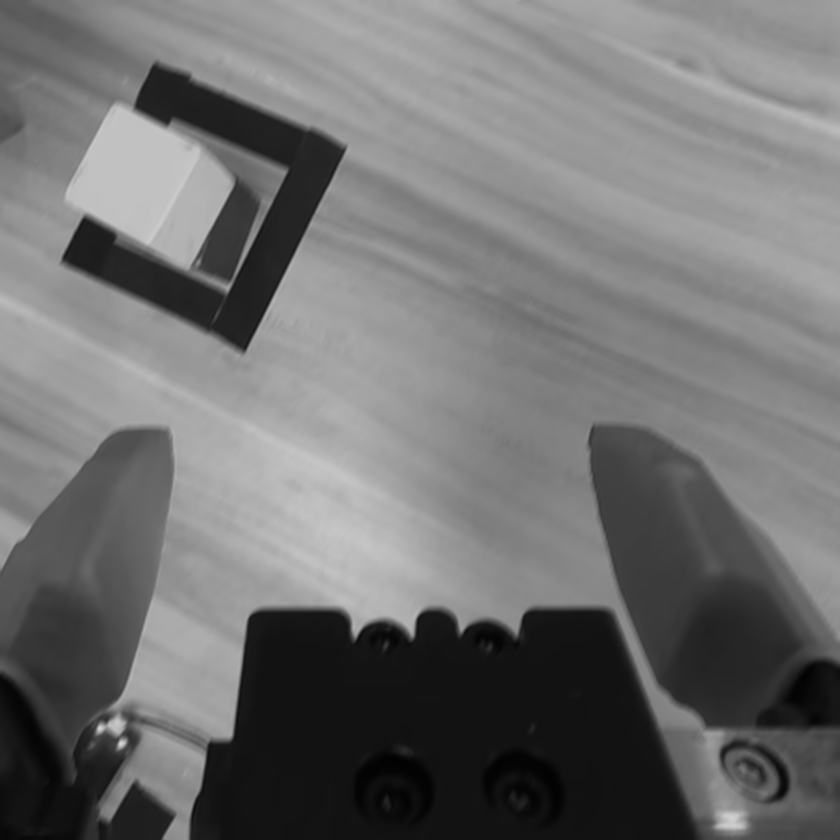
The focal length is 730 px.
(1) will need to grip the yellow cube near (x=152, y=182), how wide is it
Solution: approximately 5.1 cm
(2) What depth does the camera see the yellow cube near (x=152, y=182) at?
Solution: approximately 25.2 cm
